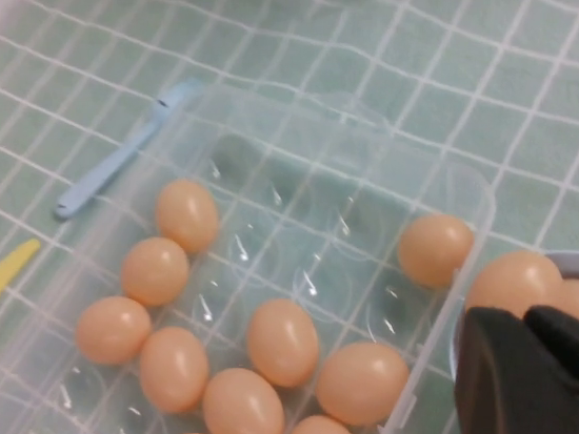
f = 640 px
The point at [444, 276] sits 378 millimeters from the camera.
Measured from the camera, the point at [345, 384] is 349 millimeters away.
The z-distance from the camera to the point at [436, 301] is 391 millimeters.
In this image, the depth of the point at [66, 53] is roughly 625 millimeters.
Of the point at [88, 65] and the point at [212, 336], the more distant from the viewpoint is the point at [88, 65].
